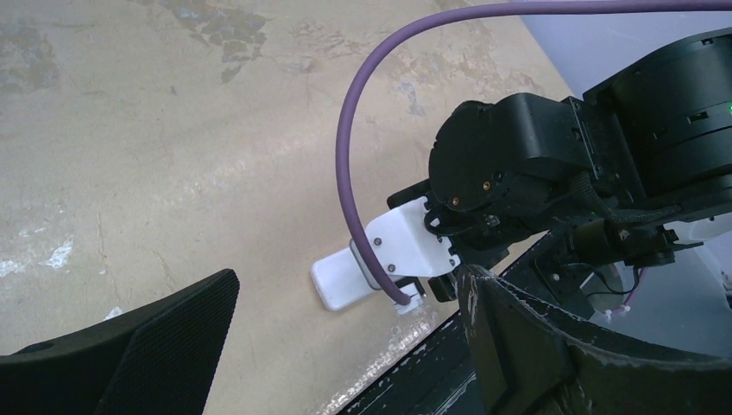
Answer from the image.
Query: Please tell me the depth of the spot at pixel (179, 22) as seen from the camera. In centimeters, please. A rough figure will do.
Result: 42 centimeters
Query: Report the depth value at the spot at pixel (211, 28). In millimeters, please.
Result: 435 millimeters
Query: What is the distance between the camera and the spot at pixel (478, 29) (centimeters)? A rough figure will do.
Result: 63 centimeters
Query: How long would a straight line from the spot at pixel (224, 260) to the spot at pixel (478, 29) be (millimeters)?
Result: 559 millimeters
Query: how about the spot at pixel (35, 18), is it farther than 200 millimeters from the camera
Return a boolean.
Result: true
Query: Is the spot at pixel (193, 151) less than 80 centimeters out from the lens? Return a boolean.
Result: true
